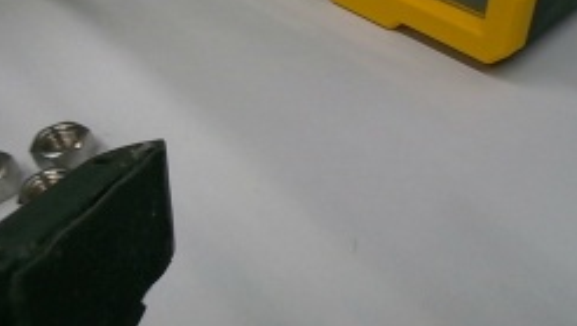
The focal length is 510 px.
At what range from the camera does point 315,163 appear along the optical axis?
0.727 ft

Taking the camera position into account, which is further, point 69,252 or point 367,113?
point 367,113

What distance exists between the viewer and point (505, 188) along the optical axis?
0.661 feet

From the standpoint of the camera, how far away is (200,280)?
0.187 metres

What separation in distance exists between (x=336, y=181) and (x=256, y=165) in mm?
36

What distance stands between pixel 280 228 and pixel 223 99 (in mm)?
87

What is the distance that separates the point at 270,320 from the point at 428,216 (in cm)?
7.0

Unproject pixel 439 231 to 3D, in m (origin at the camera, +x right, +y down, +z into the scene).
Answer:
(0.058, 0.026, 0.190)

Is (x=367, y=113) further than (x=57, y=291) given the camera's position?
Yes

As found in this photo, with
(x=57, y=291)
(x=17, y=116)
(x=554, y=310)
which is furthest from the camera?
(x=17, y=116)

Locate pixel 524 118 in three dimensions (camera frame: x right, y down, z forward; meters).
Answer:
(0.113, -0.021, 0.230)

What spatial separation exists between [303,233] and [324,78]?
98 millimetres

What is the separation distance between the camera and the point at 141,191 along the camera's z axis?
0.074 m

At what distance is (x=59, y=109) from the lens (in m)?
0.262

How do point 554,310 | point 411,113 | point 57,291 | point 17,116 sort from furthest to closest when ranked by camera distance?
1. point 17,116
2. point 411,113
3. point 554,310
4. point 57,291

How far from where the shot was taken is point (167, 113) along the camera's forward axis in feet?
0.832

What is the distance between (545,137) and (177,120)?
0.564 feet

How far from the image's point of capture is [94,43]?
11.92 inches

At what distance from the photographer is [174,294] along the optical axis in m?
0.184

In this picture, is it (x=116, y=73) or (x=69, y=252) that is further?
(x=116, y=73)

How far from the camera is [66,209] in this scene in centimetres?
6.3

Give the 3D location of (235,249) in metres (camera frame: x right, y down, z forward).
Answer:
(-0.018, 0.031, 0.194)

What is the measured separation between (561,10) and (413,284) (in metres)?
0.180
